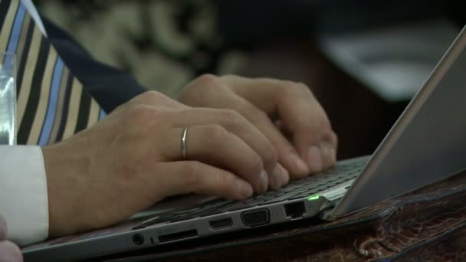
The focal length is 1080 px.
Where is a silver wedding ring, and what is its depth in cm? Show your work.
Position in the image: (184, 143)
Edge pixels: (184, 158), (185, 126)
Apparent span = √((185 − 184)² + (158 − 126)²) = 32 px
Physical span ≈ 2.0 cm
Depth = focal length × physical span ÷ apparent span = 1080 × 2.0 ÷ 32 = 67.5 cm
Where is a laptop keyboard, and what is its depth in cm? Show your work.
Position in the image: (270, 197)
Edge pixels: (135, 227), (365, 162)
Apparent span = √((365 − 135)² + (227 − 162)²) = 239 px
Physical span ≈ 14.8 cm
Depth = focal length × physical span ÷ apparent span = 1080 × 14.8 ÷ 239 = 66.9 cm
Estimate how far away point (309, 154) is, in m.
0.79
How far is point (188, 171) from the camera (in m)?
0.65
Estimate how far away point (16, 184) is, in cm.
65.5
